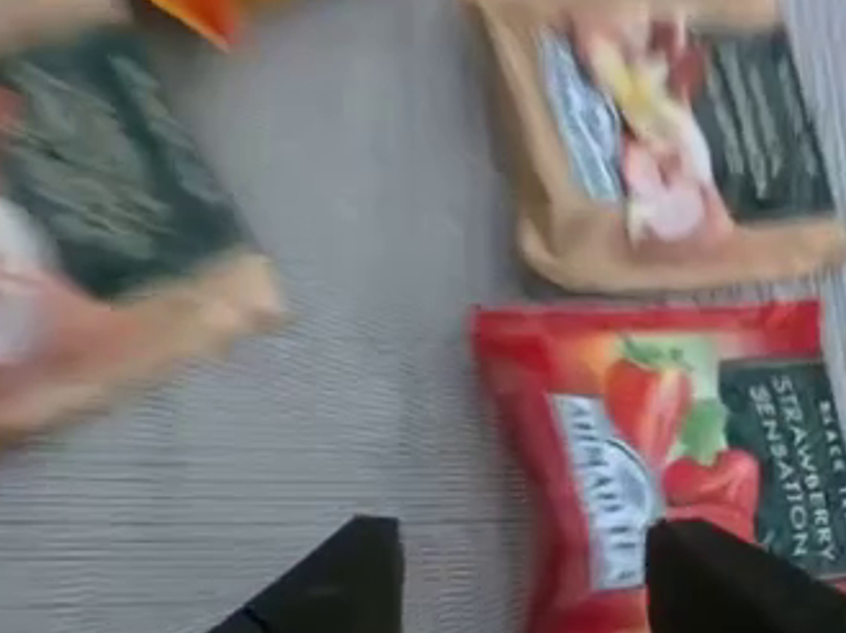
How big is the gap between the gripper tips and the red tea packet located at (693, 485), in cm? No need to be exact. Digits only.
4
